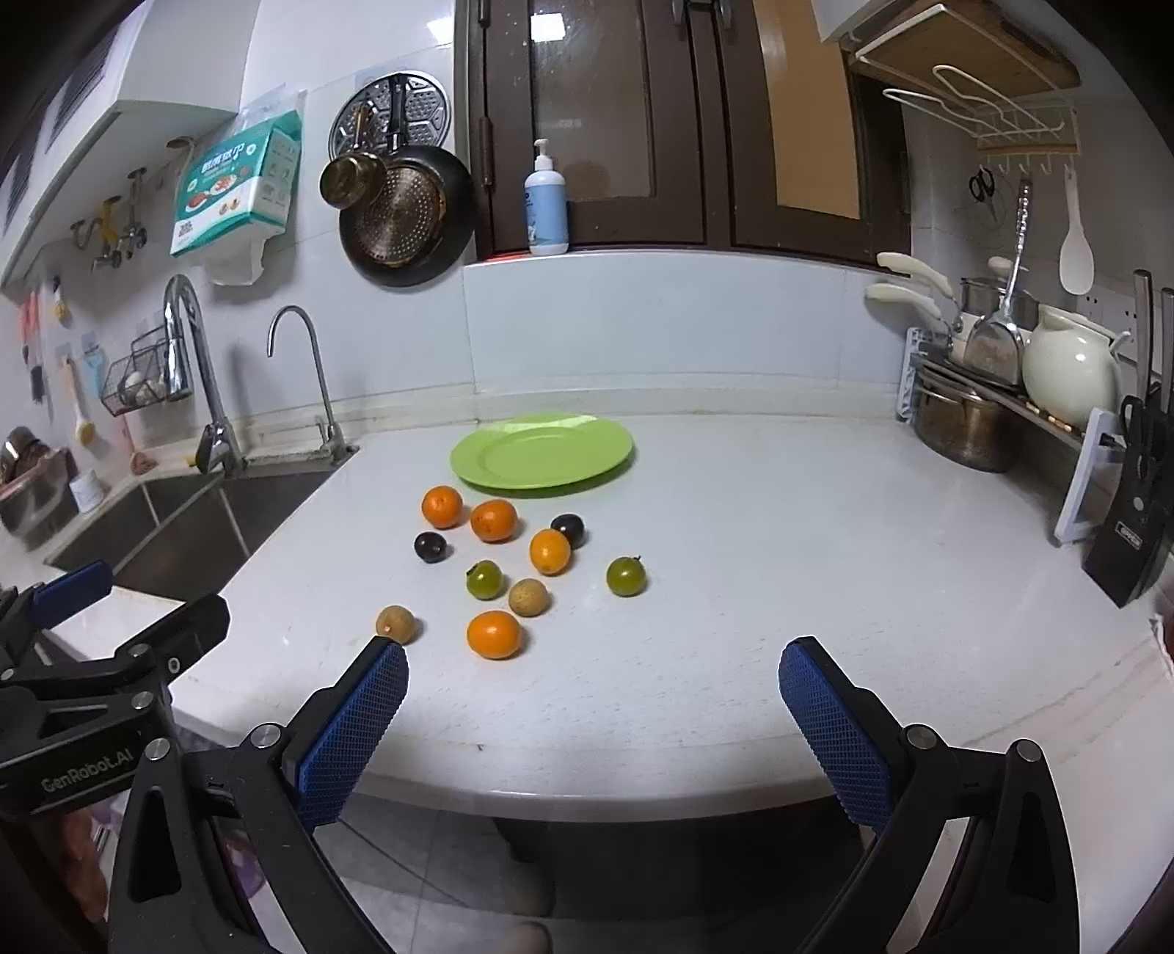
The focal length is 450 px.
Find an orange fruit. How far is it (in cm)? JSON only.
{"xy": [495, 634], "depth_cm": 26.2}
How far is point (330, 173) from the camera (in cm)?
40.4
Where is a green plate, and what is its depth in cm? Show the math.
Position in the image: (536, 452)
Opposite edges: (449, 460), (632, 442)
Apparent size = √((632 − 449)² + (460 − 442)²) = 184 px
True size ≈ 21.4 cm
Depth = focal length × true size / apparent size = 450 × 21.4 / 184 = 52.3 cm
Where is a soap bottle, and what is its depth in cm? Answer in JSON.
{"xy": [544, 183], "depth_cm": 50.9}
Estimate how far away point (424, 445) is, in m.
0.602
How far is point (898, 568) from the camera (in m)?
0.321
